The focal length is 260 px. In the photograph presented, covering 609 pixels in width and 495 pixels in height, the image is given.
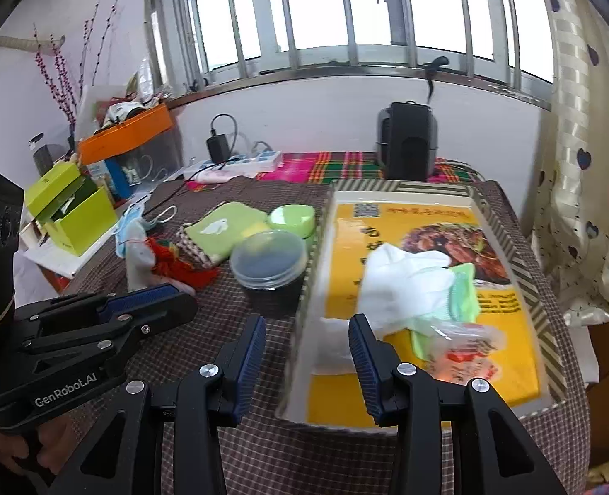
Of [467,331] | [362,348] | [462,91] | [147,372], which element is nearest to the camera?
[362,348]

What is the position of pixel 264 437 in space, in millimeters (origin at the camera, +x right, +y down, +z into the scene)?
(-30, 140, 149)

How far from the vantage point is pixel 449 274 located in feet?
0.653

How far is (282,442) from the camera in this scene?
0.146 metres

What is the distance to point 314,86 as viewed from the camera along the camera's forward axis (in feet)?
1.705

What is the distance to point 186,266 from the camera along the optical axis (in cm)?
28.5

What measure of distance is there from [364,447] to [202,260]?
0.860 ft

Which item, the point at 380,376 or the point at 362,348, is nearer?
the point at 380,376

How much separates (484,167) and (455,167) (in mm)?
110

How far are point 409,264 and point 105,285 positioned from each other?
1.391ft

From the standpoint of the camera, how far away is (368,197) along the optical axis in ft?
1.227

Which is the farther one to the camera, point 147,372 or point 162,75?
point 162,75

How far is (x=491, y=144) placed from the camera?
1.544ft

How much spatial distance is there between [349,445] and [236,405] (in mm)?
131

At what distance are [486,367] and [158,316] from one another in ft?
0.776

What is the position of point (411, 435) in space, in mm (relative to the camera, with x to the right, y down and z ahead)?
(27, 47, 47)

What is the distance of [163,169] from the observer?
65.4cm

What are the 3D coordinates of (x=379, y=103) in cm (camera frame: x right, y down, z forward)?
(17.4, -33.7, 50.8)

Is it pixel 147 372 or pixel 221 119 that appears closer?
pixel 147 372

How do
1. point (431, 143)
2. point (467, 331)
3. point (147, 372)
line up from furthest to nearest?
point (431, 143) > point (147, 372) > point (467, 331)

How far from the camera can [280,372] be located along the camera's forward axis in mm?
195

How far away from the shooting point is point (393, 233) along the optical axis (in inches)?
12.08

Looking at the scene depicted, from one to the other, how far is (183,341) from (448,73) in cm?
69.5
